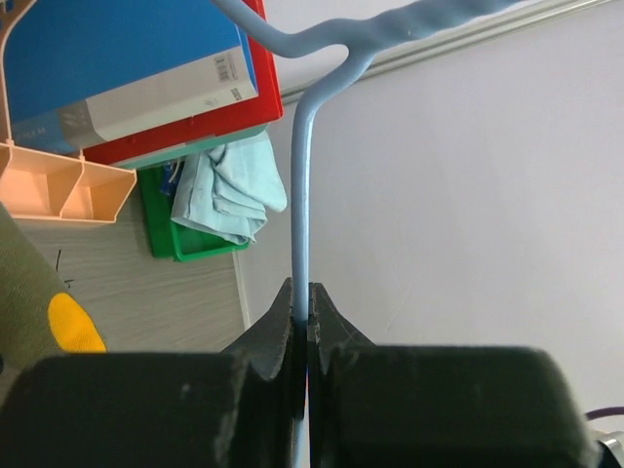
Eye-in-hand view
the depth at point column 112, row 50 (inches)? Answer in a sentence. The camera is separated from point column 112, row 50 by 15.9 inches.
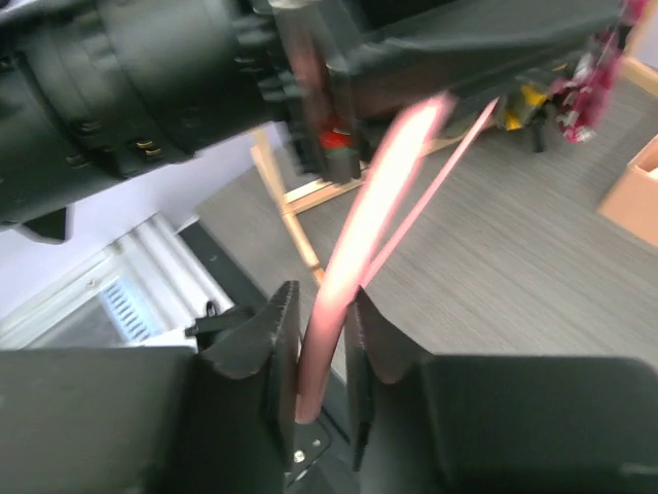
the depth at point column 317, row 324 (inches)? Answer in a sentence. The camera is separated from point column 317, row 324 by 4.8 inches.
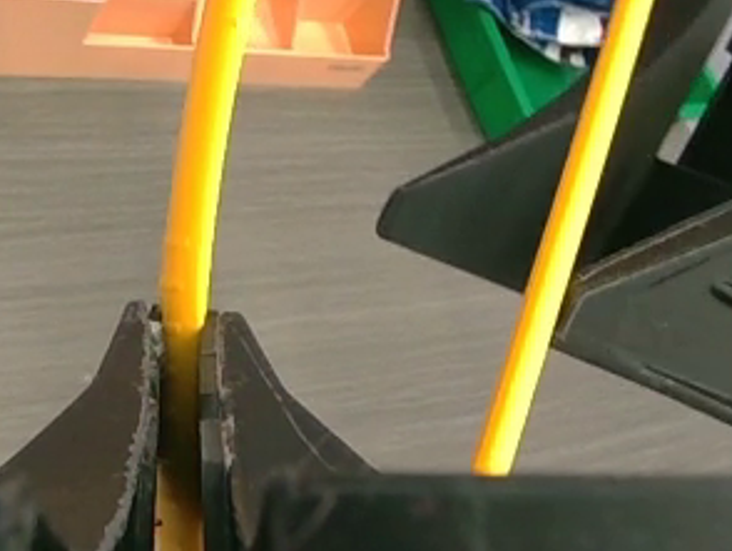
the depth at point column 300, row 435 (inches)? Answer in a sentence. The camera is separated from point column 300, row 435 by 3.7 inches.
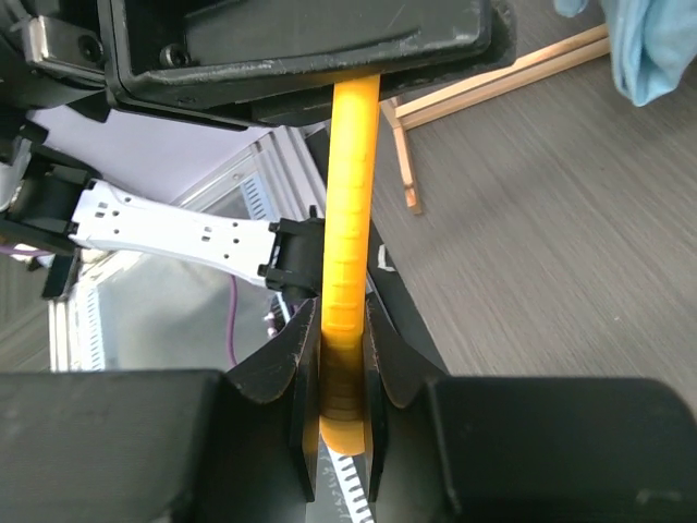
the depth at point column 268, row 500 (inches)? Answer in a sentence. The camera is separated from point column 268, row 500 by 2.5 inches.
